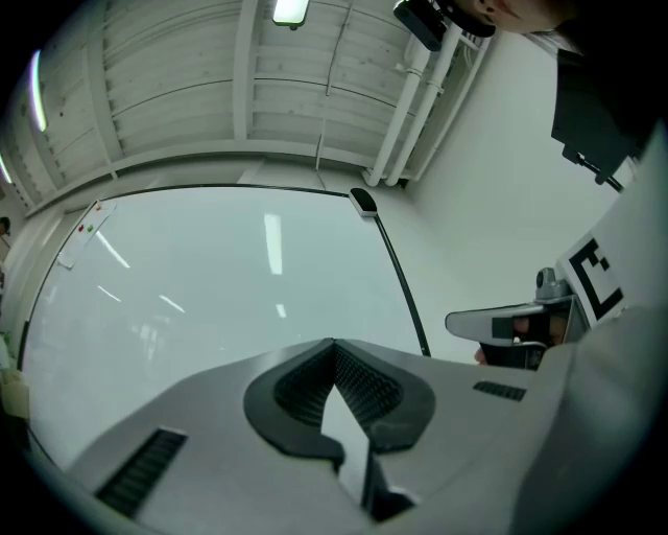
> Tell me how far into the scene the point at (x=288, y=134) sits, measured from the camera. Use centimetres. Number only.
117
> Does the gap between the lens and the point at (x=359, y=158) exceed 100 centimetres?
yes
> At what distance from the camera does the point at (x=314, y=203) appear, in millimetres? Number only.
448
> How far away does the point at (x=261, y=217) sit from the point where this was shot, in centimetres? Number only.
37
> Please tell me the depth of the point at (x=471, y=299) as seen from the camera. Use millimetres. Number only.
844
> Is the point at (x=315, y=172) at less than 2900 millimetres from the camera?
yes
